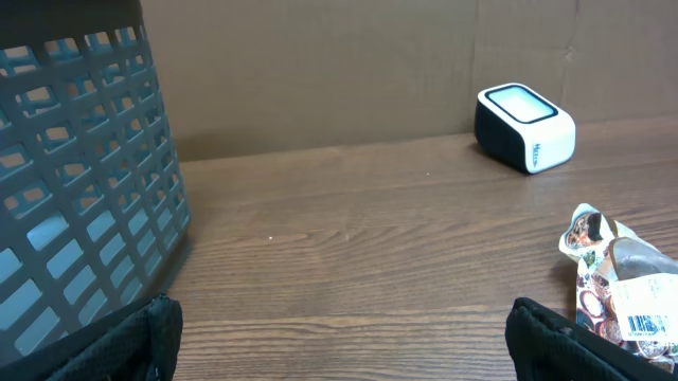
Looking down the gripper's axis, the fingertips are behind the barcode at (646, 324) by 93mm.
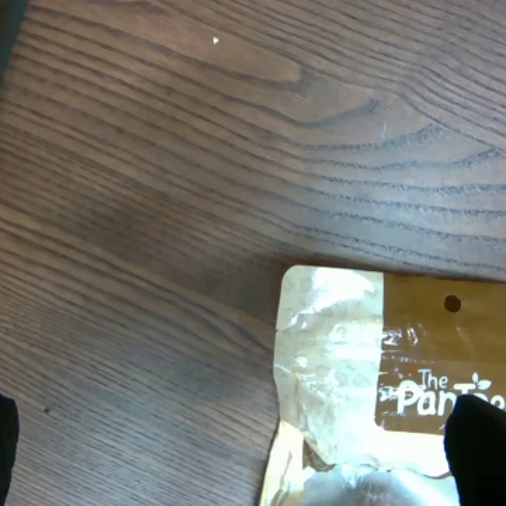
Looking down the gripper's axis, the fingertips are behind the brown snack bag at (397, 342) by 83mm.
